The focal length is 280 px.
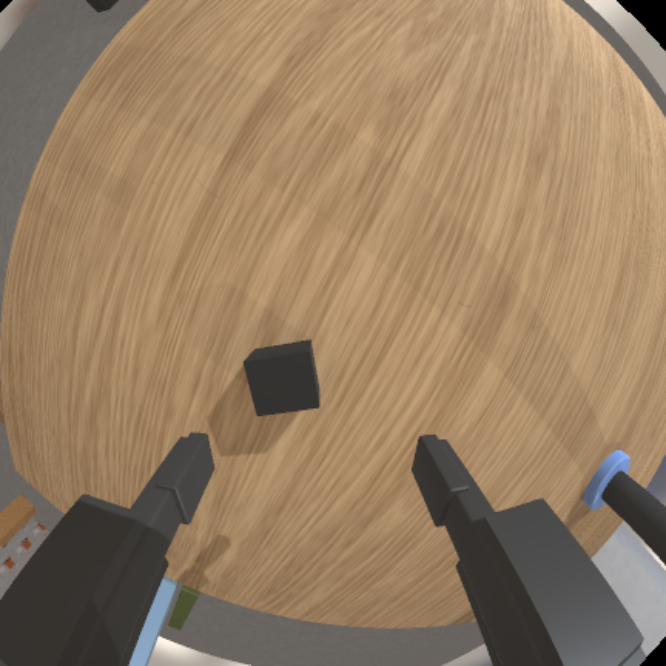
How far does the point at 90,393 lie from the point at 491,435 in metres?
0.333

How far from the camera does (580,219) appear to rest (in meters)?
0.168

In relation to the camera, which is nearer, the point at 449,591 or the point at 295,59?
the point at 295,59

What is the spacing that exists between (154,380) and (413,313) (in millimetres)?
183

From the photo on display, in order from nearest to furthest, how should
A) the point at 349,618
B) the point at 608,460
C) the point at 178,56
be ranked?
the point at 178,56 < the point at 608,460 < the point at 349,618

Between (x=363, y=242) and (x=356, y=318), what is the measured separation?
4.6 cm

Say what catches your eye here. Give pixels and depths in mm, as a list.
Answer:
- block [282,378]: 146 mm

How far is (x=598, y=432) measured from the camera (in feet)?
0.695

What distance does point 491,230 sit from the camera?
6.59 inches

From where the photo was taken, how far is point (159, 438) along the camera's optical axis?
0.593ft

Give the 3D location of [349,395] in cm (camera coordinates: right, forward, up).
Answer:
(1.1, 18.2, -4.1)

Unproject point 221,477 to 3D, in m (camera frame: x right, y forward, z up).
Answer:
(-0.086, 0.189, -0.112)

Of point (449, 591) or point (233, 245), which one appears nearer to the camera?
point (233, 245)

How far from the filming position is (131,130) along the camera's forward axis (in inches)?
5.39

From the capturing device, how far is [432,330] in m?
0.177

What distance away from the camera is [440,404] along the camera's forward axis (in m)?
0.187

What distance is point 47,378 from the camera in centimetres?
16.5

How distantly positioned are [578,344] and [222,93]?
34.6 cm
